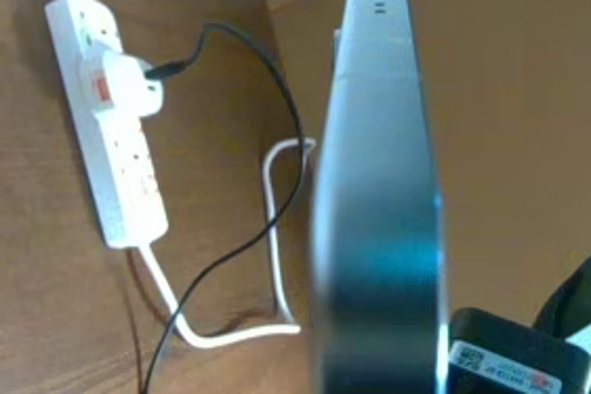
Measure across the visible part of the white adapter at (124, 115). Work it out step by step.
Physical size ≈ 6.7 cm
Edge pixels: (77, 128), (160, 106)
Size in the image = sqrt((160 - 77)^2 + (128 - 106)^2) = 86 px
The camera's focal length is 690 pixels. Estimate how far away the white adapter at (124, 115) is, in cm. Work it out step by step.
Depth = focal length * physical size / size in the image = 690 * 6.7 / 86 = 53.8 cm
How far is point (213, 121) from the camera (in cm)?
76.4
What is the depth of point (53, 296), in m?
0.488
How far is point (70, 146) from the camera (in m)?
0.540
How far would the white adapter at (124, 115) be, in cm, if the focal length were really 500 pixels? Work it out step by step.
Depth = focal length * physical size / size in the image = 500 * 6.7 / 86 = 39.0 cm
